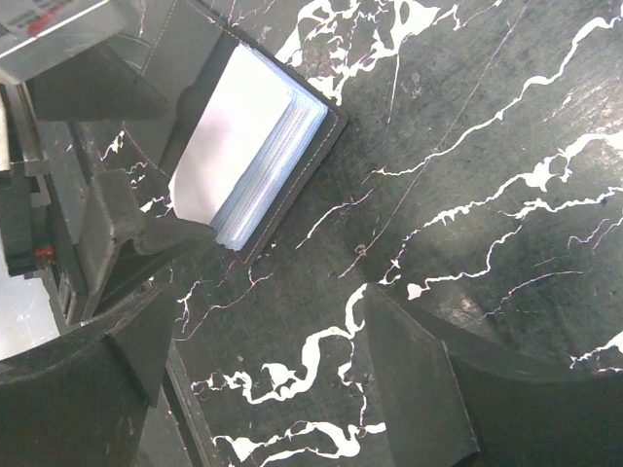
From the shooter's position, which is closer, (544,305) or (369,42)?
(544,305)

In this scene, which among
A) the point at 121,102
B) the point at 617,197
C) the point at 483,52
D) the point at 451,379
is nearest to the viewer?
the point at 451,379

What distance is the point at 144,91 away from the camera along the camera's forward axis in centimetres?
22.7

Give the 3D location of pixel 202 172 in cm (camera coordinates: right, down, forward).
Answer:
(-6.4, -3.6, 24.4)

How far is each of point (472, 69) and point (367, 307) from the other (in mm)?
110

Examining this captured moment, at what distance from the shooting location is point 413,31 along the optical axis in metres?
0.194

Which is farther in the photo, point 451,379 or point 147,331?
point 147,331

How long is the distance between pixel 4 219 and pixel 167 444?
0.758ft

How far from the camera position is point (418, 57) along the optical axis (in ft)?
0.634

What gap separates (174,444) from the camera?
300mm

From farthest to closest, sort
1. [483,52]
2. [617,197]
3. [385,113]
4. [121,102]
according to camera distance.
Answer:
[121,102]
[385,113]
[483,52]
[617,197]

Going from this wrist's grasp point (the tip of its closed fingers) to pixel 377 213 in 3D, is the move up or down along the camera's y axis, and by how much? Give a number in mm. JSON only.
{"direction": "up", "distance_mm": 30}

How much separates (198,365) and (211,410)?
0.101 feet

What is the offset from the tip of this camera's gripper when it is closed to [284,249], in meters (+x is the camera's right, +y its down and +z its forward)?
(0.000, -0.012, 0.089)

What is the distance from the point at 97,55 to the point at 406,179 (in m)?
0.156

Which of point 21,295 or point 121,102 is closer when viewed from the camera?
point 121,102

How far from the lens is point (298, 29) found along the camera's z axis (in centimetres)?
22.6

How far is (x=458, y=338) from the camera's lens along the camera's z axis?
0.094m

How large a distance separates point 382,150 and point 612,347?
0.119 metres

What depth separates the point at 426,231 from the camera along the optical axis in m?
0.194

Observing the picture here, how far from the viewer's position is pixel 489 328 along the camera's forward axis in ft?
0.598

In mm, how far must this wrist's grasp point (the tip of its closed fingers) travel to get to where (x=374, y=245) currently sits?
77

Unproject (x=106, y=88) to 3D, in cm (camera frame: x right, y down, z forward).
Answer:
(-10.6, -7.6, 21.0)

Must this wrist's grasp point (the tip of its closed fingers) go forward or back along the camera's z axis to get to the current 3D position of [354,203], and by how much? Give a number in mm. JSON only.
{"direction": "forward", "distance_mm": 65}

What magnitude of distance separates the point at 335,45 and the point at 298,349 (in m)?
0.162

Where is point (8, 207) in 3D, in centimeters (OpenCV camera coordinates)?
(-10.4, -0.9, 13.6)

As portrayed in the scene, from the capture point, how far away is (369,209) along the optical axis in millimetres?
209
